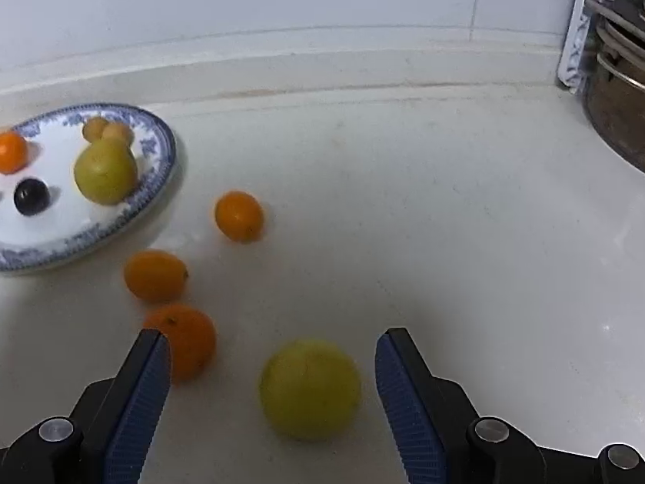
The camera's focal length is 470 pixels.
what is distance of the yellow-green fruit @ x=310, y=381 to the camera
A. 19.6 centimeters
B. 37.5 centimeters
A
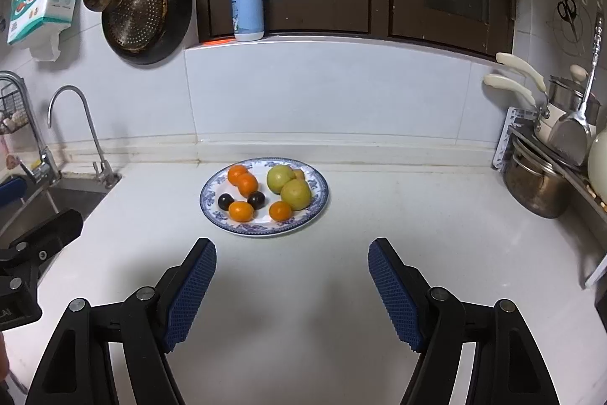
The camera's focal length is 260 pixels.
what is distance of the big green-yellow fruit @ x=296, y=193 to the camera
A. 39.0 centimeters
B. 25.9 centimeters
A
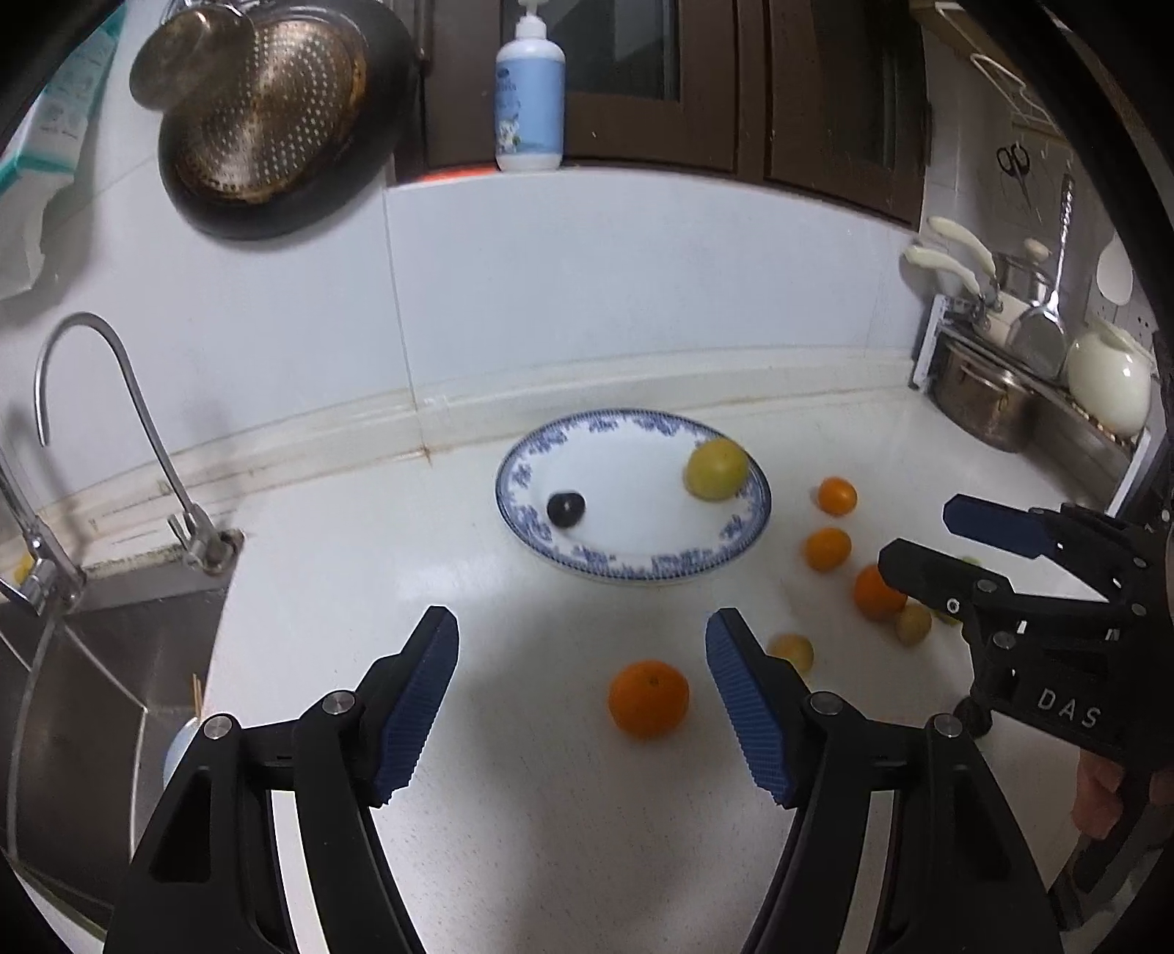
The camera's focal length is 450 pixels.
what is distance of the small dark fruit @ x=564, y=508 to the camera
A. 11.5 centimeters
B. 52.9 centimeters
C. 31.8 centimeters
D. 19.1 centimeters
C
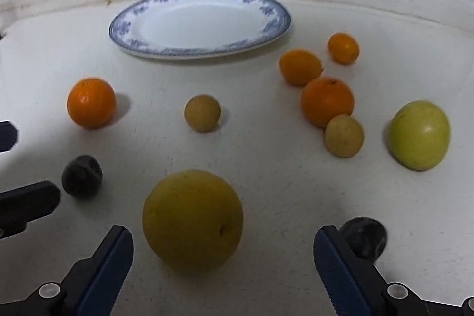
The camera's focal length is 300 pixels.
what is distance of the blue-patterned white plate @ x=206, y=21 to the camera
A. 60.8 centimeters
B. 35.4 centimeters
B
